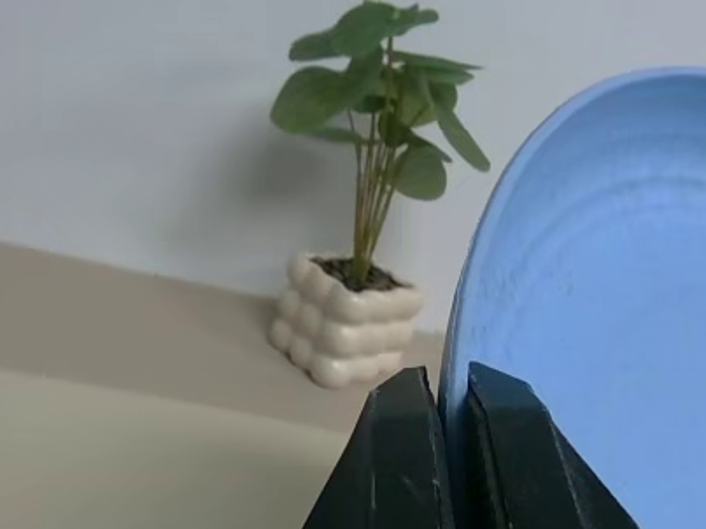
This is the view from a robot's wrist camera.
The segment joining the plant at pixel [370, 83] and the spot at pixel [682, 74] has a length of 31.7 centimeters.
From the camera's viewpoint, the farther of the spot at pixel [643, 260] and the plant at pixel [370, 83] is the plant at pixel [370, 83].
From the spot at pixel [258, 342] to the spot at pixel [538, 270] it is 44.8 centimeters.
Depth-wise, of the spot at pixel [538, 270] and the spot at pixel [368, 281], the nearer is the spot at pixel [538, 270].
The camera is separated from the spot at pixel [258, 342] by 56.4 centimeters.
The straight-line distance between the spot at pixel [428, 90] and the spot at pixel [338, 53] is 7.4 centimeters.
